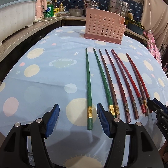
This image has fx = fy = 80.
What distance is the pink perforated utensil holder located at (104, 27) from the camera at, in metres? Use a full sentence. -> The distance between the lens and the pink perforated utensil holder located at (104, 27) is 0.265 m.
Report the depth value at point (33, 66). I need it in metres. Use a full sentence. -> The depth of point (33, 66) is 0.184 m.
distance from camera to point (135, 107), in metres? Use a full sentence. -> From the viewpoint of this photo, point (135, 107) is 0.138 m away.
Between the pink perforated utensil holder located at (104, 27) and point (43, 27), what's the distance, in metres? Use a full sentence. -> In the real scene, the pink perforated utensil holder located at (104, 27) and point (43, 27) are separated by 0.299 m, point to point.
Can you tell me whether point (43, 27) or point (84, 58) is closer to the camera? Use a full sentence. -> Comparing how far point (43, 27) and point (84, 58) are from the camera, the nearer is point (84, 58).
